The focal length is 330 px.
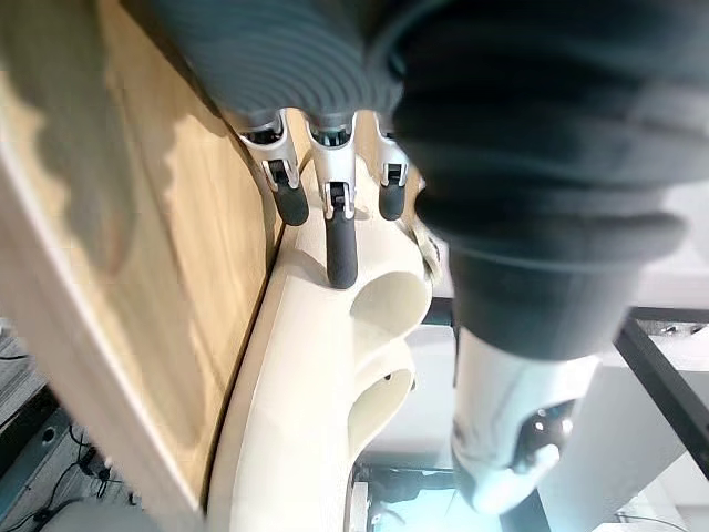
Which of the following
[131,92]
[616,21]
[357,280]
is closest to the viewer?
[616,21]

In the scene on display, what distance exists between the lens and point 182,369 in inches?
2.82

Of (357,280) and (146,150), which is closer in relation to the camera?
(146,150)

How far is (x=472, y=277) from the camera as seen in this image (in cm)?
6.1

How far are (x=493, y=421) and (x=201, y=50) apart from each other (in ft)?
0.30

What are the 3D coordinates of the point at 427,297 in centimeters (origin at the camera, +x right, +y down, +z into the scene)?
(3.2, 1.2, 17.0)

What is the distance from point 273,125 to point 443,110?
0.05m

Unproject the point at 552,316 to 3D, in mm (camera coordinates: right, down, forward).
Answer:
(28, 6, 50)

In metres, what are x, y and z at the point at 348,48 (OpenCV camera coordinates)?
(-0.003, -0.038, 0.056)

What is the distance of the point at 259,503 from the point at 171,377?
0.125 feet

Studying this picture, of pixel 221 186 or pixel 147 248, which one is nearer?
pixel 147 248

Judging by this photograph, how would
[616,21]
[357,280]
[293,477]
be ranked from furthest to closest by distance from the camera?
[357,280]
[293,477]
[616,21]

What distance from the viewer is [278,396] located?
9.4 cm

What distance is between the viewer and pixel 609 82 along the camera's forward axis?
0.138 ft

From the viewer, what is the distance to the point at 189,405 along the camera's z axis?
75 mm

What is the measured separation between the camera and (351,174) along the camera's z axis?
111 millimetres

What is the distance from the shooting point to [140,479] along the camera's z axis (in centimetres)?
6.9

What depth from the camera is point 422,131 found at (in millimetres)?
57

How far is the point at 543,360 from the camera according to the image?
0.06 meters

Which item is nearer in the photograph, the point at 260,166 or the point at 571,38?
the point at 571,38

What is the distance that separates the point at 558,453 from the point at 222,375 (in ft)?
0.27

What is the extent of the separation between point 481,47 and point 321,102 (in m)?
0.04

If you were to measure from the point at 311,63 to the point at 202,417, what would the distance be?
0.264ft
